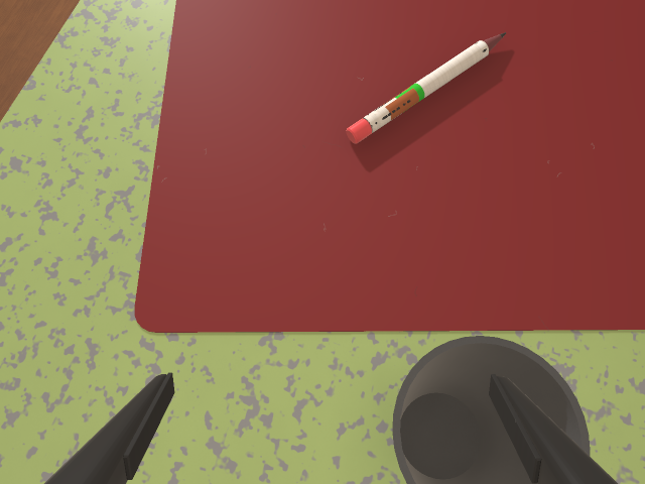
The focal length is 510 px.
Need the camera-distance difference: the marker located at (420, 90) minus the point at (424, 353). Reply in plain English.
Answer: 2in farther.
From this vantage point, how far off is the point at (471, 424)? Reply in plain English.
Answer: Approximately 11in.
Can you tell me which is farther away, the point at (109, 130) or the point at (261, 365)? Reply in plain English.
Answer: That would be the point at (109, 130).
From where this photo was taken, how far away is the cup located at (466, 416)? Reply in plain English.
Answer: 11in.
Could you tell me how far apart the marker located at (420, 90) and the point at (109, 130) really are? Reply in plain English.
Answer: Estimated: 9in.
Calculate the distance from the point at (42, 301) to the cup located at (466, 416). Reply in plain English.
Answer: roughly 11in
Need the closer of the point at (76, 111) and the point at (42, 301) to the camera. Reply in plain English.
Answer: The point at (42, 301), it seems.
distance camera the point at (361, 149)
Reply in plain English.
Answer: The depth is 14in.
